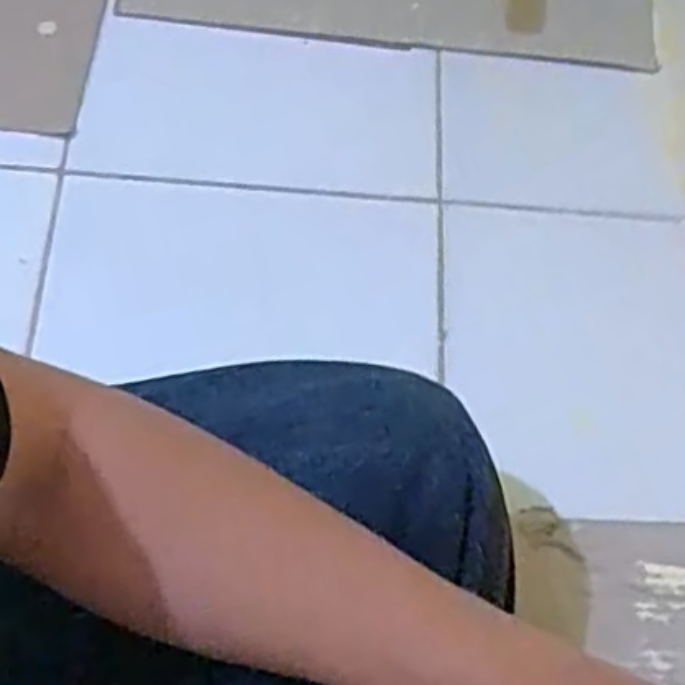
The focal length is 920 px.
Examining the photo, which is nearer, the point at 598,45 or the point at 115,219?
the point at 115,219

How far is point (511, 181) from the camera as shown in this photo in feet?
2.435

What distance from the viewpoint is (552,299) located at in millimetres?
727

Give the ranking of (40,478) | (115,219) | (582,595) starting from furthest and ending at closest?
(115,219)
(582,595)
(40,478)

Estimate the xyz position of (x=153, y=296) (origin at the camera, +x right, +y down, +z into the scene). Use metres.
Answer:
(-0.154, -0.037, 0.737)

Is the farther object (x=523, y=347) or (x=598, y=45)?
(x=598, y=45)

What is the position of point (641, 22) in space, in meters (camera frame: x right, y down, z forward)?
(0.254, -0.275, 0.801)

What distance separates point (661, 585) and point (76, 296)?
47.4 centimetres

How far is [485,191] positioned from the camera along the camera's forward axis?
73.4 centimetres

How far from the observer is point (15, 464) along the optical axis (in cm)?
36.2

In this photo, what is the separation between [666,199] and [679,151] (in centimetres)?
4.2

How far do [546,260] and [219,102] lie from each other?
30.4cm

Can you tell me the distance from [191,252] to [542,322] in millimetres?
281

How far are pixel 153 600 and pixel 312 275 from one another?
394 mm

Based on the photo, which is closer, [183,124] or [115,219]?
[115,219]

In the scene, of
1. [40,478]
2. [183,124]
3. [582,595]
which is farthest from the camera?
[183,124]

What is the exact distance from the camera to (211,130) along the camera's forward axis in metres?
0.792

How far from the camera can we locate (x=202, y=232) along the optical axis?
726 mm

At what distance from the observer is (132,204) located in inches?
27.98

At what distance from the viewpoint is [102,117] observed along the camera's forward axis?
779 millimetres

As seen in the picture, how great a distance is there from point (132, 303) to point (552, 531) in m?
0.362

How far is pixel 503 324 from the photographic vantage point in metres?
0.714

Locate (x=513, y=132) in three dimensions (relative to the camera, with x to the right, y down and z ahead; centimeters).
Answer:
(13.8, -17.2, 75.9)
